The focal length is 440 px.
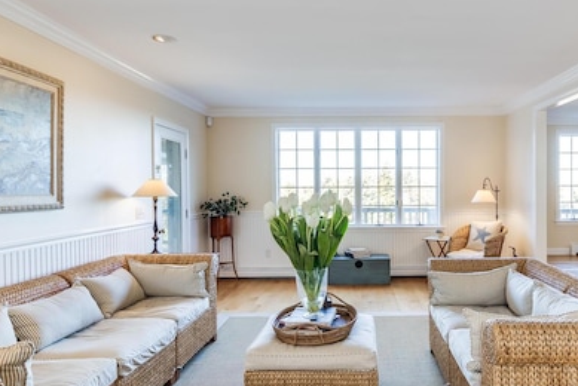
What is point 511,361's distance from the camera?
1.58 m

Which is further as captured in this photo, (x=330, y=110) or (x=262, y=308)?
(x=330, y=110)

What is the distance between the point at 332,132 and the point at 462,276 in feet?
12.1

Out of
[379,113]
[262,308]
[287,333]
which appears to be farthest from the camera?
[379,113]

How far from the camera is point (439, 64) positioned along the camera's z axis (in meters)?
3.91

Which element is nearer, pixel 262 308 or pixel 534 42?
pixel 534 42

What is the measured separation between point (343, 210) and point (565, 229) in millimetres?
6326

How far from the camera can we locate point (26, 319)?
2.52m

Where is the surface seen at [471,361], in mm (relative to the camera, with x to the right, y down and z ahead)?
(854, 786, 1939)

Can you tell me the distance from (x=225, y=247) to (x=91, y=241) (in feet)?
9.10

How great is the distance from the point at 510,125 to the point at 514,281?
3.75 m

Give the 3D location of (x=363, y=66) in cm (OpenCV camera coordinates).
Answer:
(71, -118, 404)

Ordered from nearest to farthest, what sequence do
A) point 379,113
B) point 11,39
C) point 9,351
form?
point 9,351 < point 11,39 < point 379,113

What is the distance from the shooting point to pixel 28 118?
3.14m

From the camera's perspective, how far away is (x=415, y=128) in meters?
6.15

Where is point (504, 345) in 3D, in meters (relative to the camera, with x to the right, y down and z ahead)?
(0.82, 0.58, 1.57)

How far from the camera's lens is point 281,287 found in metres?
5.82

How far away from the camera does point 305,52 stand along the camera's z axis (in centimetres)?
369

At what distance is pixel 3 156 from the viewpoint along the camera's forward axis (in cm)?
294

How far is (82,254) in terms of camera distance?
3687mm

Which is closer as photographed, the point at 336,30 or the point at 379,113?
the point at 336,30

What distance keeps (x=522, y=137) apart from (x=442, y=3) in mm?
3480

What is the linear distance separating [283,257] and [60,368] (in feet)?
13.8
